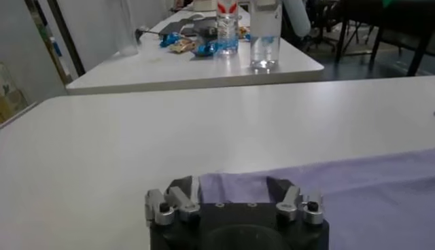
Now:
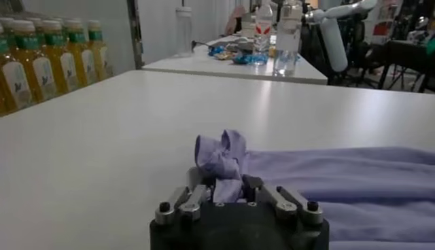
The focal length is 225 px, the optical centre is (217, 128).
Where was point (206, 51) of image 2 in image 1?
[156, 39]
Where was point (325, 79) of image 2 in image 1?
[321, 68]
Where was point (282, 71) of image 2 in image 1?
[264, 63]
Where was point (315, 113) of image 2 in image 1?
[353, 154]
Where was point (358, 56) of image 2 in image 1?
[316, 16]
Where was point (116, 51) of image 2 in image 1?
[24, 65]
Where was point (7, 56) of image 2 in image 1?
out of view
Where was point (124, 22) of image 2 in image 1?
[24, 19]
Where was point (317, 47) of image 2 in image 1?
hidden
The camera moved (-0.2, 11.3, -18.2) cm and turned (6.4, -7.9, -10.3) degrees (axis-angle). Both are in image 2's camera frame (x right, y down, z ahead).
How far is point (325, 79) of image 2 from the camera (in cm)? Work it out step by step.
Match in image 1: (321, 68)
Lens distortion: small
With the camera's turn undone = (321, 68) rotated by (-6.4, 7.9, 10.3) degrees = (366, 114)
Disparity in x = 366 - 325 = 41 px
Pixels from centre = 366 - 217 = 149 px
Depth = (focal length · move right - pixels from centre · move ahead) / disparity = (225 · (-0.2) - 149 · (-18.2)) / 41 = (-45 - (-2711.8)) / 41 = 2666.8 / 41 = 65.0 cm
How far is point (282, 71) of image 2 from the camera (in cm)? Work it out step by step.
Match in image 1: (264, 63)
Lens distortion: small
With the camera's turn undone = (264, 63) rotated by (-6.4, 7.9, 10.3) degrees = (305, 100)
Disparity in y = 100 - 71 = 29 px
Pixels from centre = 100 - 128 = -28 px
Depth = (focal length · move down - pixels from centre · move ahead) / disparity = (225 · 11.3 - (-28) · (-18.2)) / 29 = (2542.5 - 509.6) / 29 = 2032.9 / 29 = 70.1 cm
